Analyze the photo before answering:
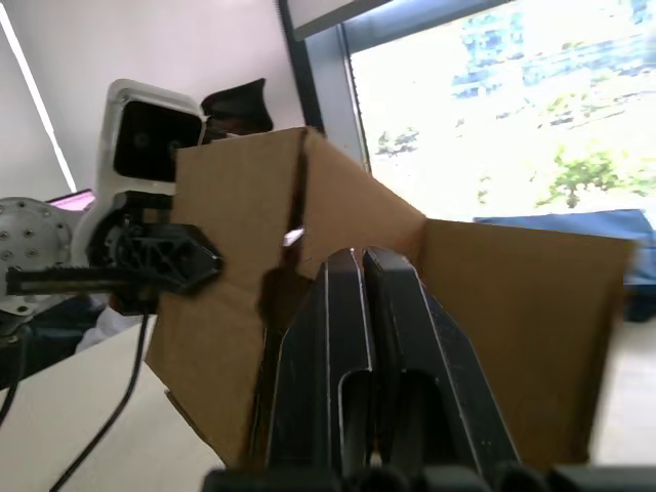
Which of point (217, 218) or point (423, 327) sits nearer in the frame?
point (423, 327)

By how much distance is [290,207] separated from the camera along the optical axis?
108 millimetres

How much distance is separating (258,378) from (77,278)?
0.351ft

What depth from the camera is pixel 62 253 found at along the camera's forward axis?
24.5cm

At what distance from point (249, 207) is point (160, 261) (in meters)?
0.061

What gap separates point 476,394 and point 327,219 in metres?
0.072

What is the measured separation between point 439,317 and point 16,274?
17.6 centimetres

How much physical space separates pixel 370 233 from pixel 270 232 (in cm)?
4.3

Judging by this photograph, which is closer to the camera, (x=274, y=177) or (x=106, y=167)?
(x=274, y=177)

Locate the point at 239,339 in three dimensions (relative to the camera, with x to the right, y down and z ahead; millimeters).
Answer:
(-28, 29, 121)

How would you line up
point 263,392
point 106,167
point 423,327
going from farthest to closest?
point 106,167
point 263,392
point 423,327

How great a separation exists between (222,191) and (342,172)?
0.045 metres

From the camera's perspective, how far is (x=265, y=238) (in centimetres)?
11.5

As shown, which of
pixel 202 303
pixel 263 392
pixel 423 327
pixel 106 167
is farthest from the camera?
pixel 106 167

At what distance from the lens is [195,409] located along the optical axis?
134 mm

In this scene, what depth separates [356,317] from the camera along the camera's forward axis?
0.226ft

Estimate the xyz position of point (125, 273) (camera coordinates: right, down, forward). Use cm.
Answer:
(-9.2, 1.3, 17.9)

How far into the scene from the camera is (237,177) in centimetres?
13.3

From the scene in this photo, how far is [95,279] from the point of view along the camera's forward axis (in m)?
0.172

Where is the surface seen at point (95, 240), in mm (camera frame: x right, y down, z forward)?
(-121, -2, 203)

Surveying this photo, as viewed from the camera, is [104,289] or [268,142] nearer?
[268,142]

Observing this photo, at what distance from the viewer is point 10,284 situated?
161 millimetres

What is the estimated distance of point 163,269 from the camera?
0.530 ft
